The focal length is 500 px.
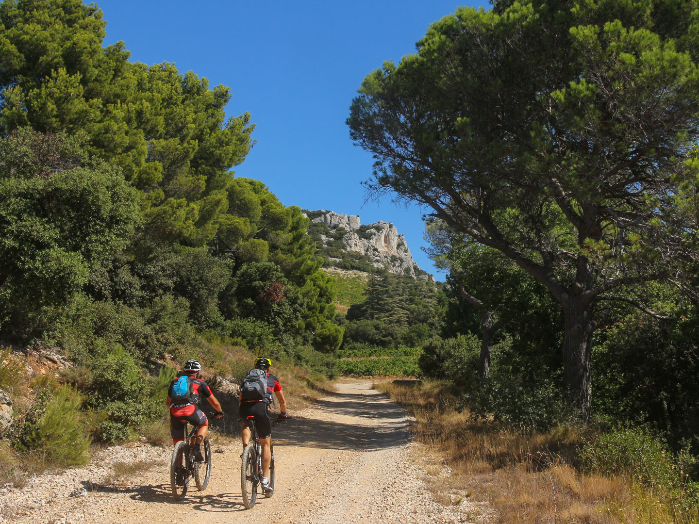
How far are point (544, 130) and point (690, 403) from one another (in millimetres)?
6467

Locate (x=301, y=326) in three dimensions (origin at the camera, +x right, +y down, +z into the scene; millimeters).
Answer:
(-3028, 4120, 32401)

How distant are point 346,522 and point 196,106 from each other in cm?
2092

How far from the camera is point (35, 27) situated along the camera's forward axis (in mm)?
14391

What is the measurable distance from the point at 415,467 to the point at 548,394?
3.24 m

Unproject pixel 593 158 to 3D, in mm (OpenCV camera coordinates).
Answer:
(4565, -1933, 9050)

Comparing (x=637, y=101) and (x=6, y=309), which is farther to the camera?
(x=6, y=309)

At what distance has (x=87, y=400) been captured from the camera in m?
9.25

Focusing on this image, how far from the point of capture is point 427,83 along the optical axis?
37.4ft

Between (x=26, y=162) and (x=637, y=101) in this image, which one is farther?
(x=26, y=162)

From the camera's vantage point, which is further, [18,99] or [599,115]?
[18,99]

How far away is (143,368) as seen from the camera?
14.2 metres

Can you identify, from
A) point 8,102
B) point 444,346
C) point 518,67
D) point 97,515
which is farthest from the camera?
point 444,346

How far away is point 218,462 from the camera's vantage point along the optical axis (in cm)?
873

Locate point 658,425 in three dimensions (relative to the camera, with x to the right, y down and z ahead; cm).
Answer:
(660, 349, 1025)

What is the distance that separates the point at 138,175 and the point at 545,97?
12.5m

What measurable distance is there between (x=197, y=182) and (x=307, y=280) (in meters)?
17.5

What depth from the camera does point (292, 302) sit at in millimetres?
31414

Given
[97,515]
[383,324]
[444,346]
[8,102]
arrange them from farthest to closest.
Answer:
[383,324] > [444,346] > [8,102] > [97,515]

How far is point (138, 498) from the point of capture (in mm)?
6179

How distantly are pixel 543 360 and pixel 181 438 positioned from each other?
30.6ft

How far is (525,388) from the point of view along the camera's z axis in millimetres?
9860

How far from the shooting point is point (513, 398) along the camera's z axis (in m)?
9.63
